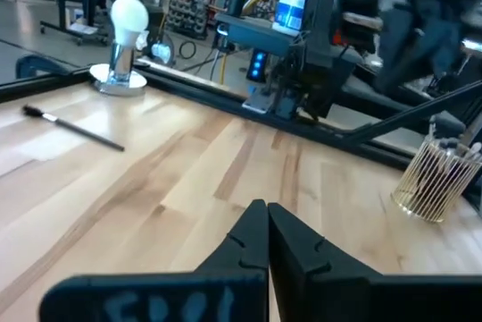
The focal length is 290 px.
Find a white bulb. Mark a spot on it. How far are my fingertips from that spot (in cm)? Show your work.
Where the fingertips would meet: pixel (270, 214), depth: about 11.0 cm
White bulb: pixel (130, 16), depth: about 46.6 cm
Forward = object depth - fingertip depth = 46.6 - 11.0 = 35.6 cm
Right of the fingertips: about -19.4 cm
Down from the fingertips: about -25.8 cm
Straight-line distance = sqrt(forward^2 + right^2 + down^2) = sqrt(35.6^2 + (-19.4)^2 + (-25.8)^2) = 48.1 cm
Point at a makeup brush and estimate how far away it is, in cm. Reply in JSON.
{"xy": [31, 111], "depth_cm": 37.7}
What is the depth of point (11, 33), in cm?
326.2
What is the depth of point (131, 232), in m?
0.256
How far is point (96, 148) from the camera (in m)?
0.355
